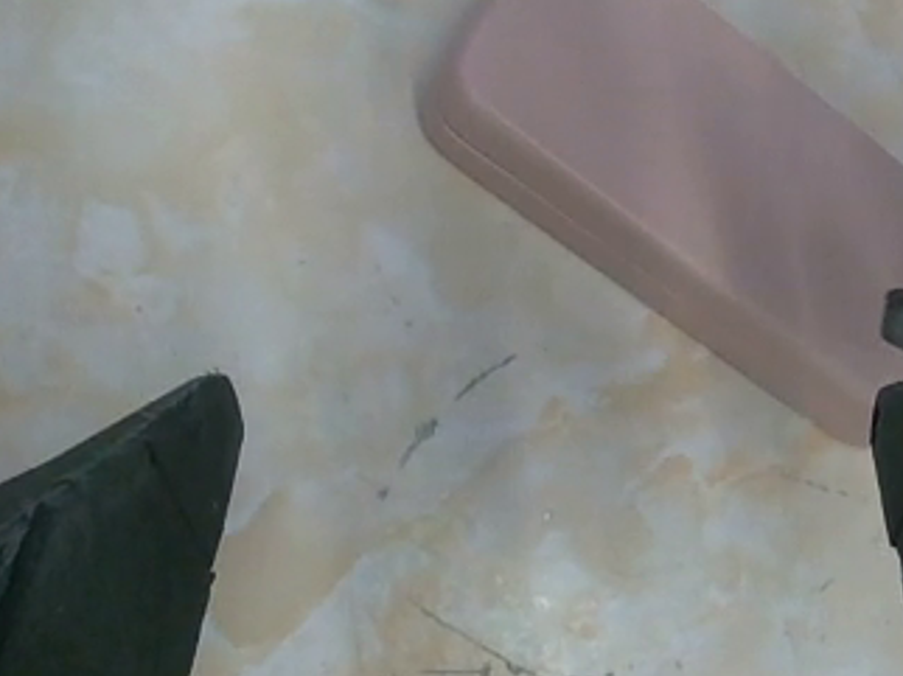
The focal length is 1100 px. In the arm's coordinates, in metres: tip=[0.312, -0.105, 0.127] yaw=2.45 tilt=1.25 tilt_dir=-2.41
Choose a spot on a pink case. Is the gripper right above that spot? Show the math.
Pink case: at (595, 96)
Spot straight below the gripper: (369, 509)
Error right in the picture ≈ 0.042 m
Error up in the picture ≈ 0.096 m
Picture right, in the arm's axes = (cos(yaw), sin(yaw)) = (cos(2.45), sin(2.45)) = (-0.770, 0.638)
Picture up, in the arm's axes = (-sin(yaw), cos(yaw)) = (-0.638, -0.770)
Move = error right × picture right + error up × picture up = 0.042 × (-0.770, 0.638) + 0.096 × (-0.638, -0.770) = (-0.094, -0.047) m
Target = tip + move = (0.312, -0.105) + (-0.094, -0.047) = (0.218, -0.152) m
Length of the move = √((-0.094)² + (-0.047)²) = 0.105 m
Lined up (within 0.02 m)? 0.105 ≥ 0.02, so no
